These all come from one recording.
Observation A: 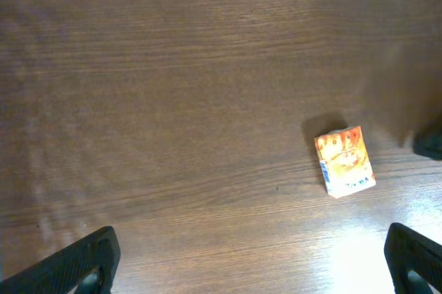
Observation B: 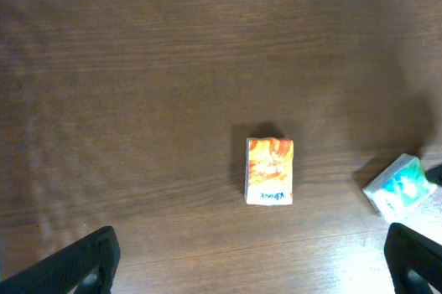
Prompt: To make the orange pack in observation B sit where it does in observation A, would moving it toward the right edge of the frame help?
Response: Yes.

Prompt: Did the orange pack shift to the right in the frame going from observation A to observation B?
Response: No.

